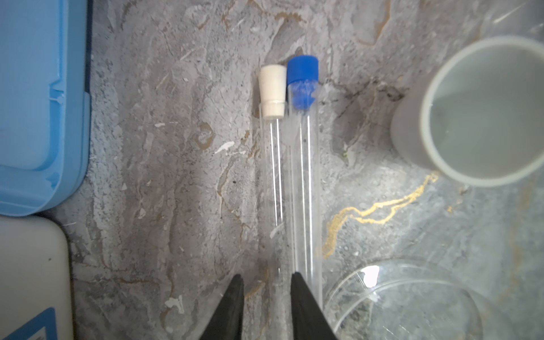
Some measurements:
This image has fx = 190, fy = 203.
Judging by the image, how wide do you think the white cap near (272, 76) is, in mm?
Around 13 millimetres across.
